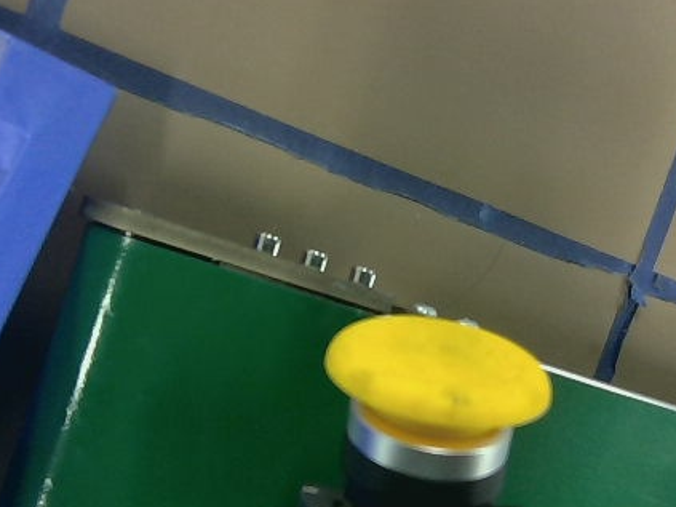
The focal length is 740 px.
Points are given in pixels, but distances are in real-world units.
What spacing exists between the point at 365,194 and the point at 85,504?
143 mm

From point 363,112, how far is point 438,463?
0.529 feet

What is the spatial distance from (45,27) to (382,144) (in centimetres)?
11.7

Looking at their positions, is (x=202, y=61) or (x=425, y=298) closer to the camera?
(x=202, y=61)

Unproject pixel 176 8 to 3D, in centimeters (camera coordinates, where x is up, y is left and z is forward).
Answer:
(7.9, 5.2, 24.5)

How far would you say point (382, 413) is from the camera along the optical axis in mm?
138

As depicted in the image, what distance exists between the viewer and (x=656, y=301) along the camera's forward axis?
0.31 m

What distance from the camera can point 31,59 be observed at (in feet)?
0.61

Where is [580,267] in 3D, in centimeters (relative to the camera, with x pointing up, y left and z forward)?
(-0.6, -9.8, 30.1)

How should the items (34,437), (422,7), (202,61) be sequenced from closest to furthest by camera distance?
(34,437) → (202,61) → (422,7)

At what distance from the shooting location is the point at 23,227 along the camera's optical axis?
0.511 ft

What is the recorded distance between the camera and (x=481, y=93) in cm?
28.2

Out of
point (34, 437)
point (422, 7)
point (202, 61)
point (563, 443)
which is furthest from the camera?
point (422, 7)

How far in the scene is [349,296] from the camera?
0.20 m

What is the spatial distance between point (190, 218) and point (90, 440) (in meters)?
0.10

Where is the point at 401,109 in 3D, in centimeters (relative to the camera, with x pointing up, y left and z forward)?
(5.2, -2.3, 27.2)

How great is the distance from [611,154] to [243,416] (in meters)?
0.19

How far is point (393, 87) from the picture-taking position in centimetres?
27.1

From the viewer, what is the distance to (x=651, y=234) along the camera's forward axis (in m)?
0.31

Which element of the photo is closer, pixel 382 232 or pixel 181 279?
pixel 181 279

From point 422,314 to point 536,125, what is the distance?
0.344 ft

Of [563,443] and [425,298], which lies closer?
[563,443]

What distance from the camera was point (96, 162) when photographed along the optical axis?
0.790 ft
